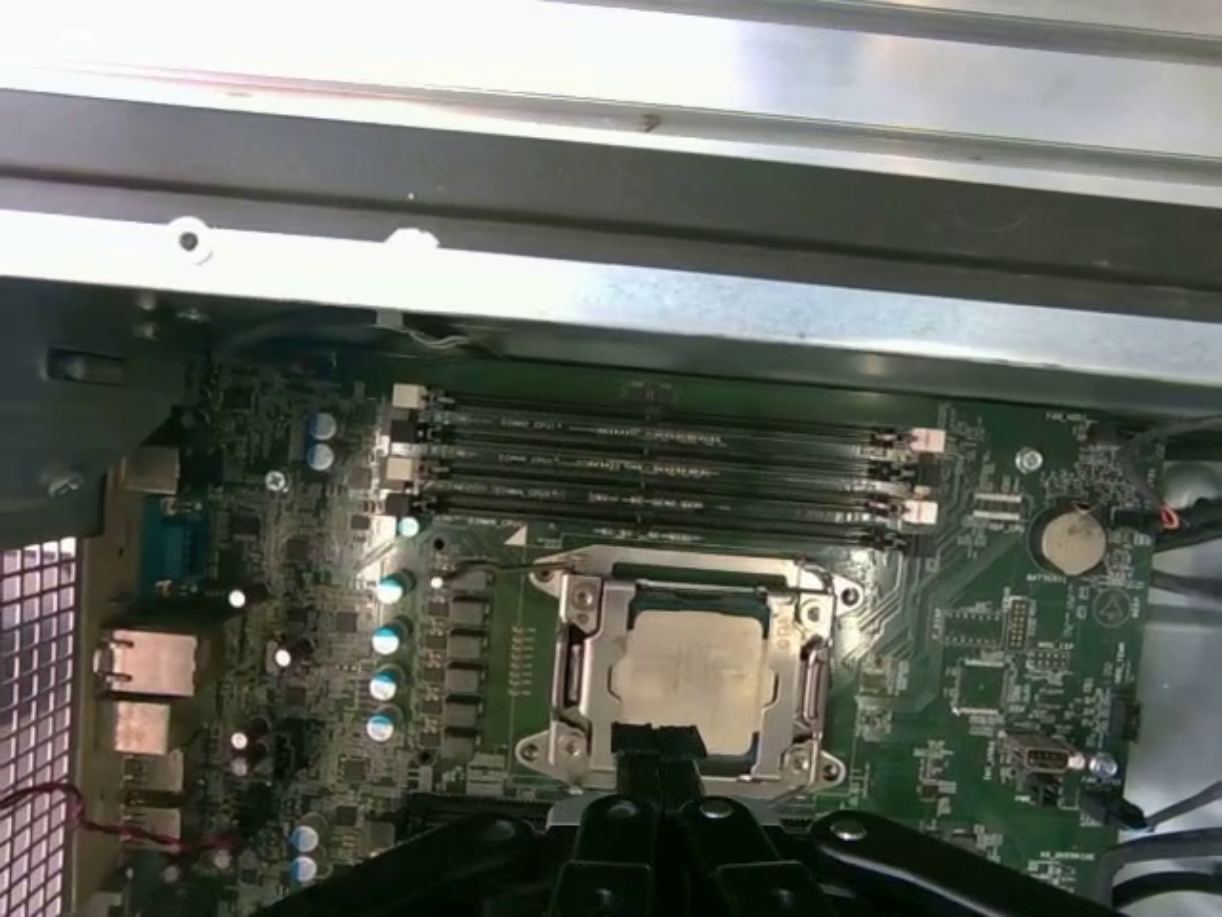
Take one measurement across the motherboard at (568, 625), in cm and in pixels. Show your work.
Real size ≈ 30.7 cm
Opposite edges: (112, 640), (1143, 607)
Size in pixels = sqrt((1143 - 112)^2 + (640 - 607)^2) = 1032 px
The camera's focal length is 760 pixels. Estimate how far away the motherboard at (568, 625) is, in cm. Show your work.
Distance = focal length * real size / size in pixels = 760 * 30.7 / 1032 = 22.6 cm
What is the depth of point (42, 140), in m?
0.076
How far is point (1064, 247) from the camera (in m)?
0.080
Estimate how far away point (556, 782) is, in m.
0.236
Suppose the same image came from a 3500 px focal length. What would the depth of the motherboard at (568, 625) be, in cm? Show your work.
Distance = focal length * real size / size in pixels = 3500 * 30.7 / 1032 = 104.1 cm
